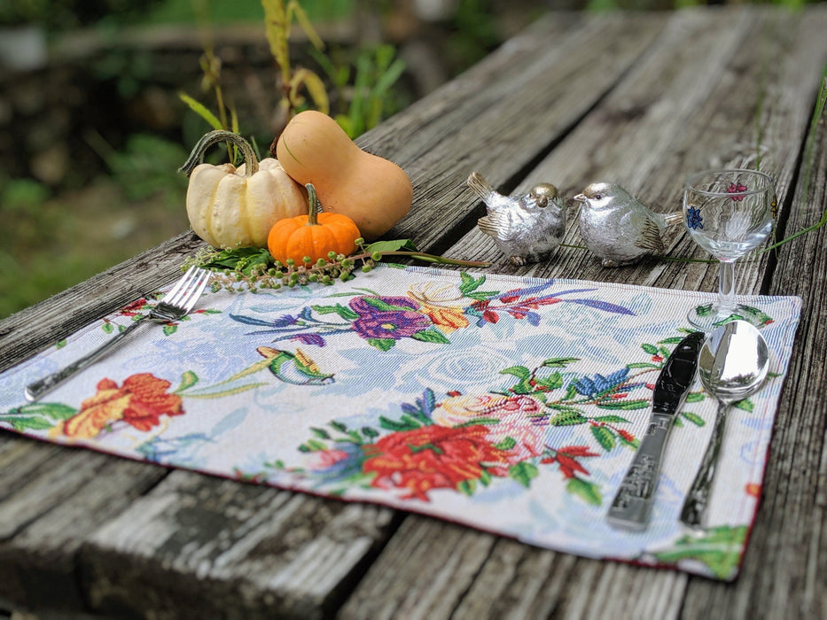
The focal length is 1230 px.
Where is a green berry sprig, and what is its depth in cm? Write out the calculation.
Location: (301, 272)
Opposite edges: (187, 267), (487, 264)
Size in the image = sqrt((487 - 187)**2 + (267 - 264)**2) = 300 px
Actual size ~ 24.3 cm
Distance from the camera = focal length * actual size / size in the image = 1230 * 24.3 / 300 = 99.6 cm
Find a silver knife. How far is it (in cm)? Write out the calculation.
Location: (656, 436)
Opposite edges: (624, 528), (693, 331)
Size in the image = sqrt((693 - 624)**2 + (528 - 331)**2) = 209 px
Actual size ~ 12.7 cm
Distance from the camera = focal length * actual size / size in the image = 1230 * 12.7 / 209 = 74.7 cm
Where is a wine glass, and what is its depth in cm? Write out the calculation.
Location: (728, 233)
Opposite edges: (721, 323), (733, 169)
Size in the image = sqrt((733 - 721)**2 + (323 - 169)**2) = 154 px
Actual size ~ 11.0 cm
Distance from the camera = focal length * actual size / size in the image = 1230 * 11.0 / 154 = 87.9 cm
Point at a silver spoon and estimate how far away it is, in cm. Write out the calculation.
Location: (729, 386)
Opposite edges: (691, 526), (745, 321)
Size in the image = sqrt((745 - 691)**2 + (526 - 321)**2) = 212 px
Actual size ~ 13.8 cm
Distance from the camera = focal length * actual size / size in the image = 1230 * 13.8 / 212 = 80.1 cm
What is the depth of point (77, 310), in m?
0.959
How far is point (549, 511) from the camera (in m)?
0.709
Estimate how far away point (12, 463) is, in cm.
77.0
